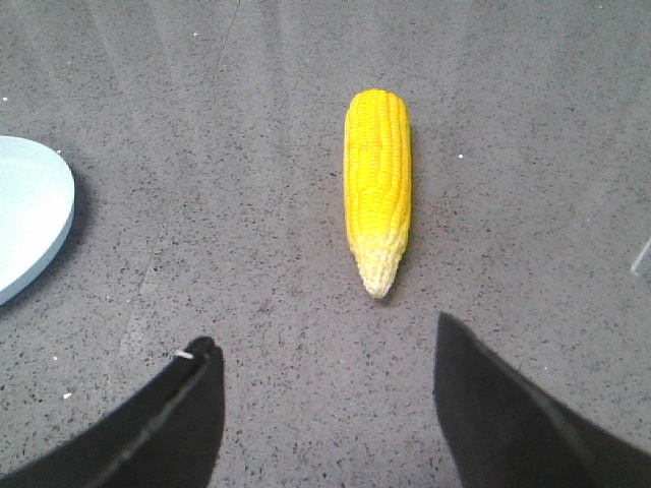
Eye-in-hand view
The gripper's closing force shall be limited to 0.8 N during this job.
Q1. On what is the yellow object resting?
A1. On a grey speckled surface

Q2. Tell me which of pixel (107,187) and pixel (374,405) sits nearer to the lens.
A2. Pixel (374,405).

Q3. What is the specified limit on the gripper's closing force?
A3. 0.8 N

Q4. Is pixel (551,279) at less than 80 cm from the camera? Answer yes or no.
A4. Yes

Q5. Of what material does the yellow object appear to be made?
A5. It appears to be made of moulded plastic.

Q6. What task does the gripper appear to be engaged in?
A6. The gripper appears to be approaching a toy ear of corn, possibly to pick it up.

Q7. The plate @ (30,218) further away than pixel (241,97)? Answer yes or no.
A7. No

